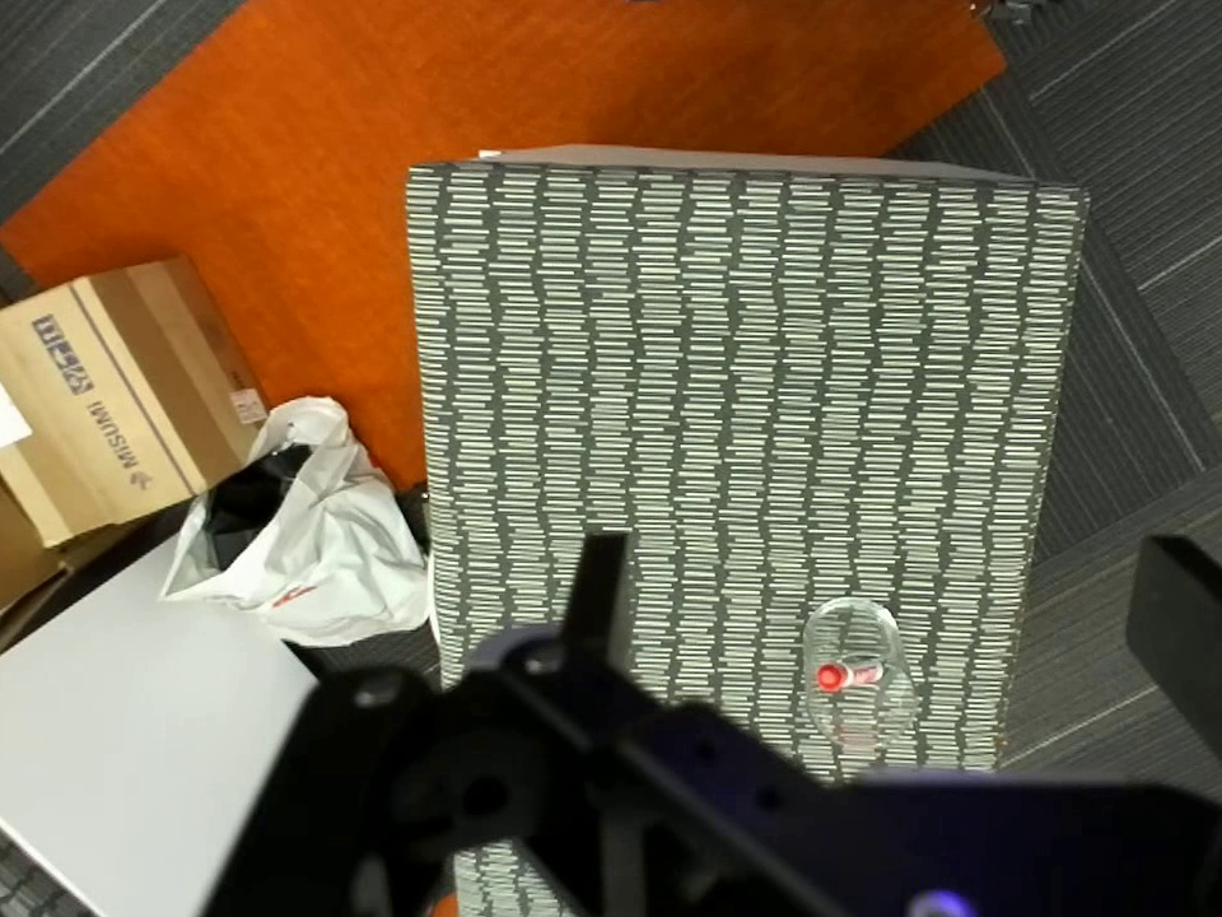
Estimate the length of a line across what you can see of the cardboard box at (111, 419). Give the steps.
Real size ~ 28.2 cm
Edge pixels: (54, 289), (152, 511)
Size in pixels = sqrt((152 - 54)**2 + (511 - 289)**2) = 243 px
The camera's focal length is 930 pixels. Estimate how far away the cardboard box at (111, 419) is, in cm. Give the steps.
Distance = focal length * real size / size in pixels = 930 * 28.2 / 243 = 107.9 cm
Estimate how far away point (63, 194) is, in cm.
124.5
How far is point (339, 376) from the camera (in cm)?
130.6
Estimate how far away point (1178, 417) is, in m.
1.274
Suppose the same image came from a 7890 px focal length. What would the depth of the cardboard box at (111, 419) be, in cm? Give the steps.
Distance = focal length * real size / size in pixels = 7890 * 28.2 / 243 = 915.6 cm
